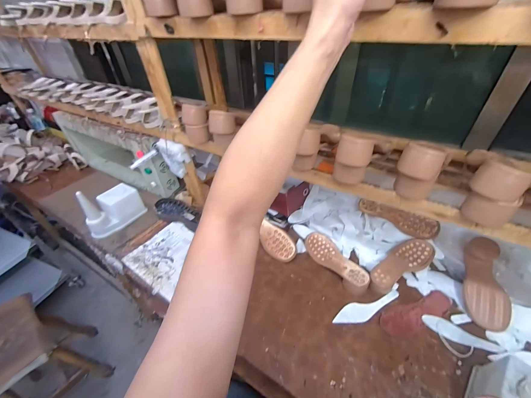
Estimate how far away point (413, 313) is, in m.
0.600
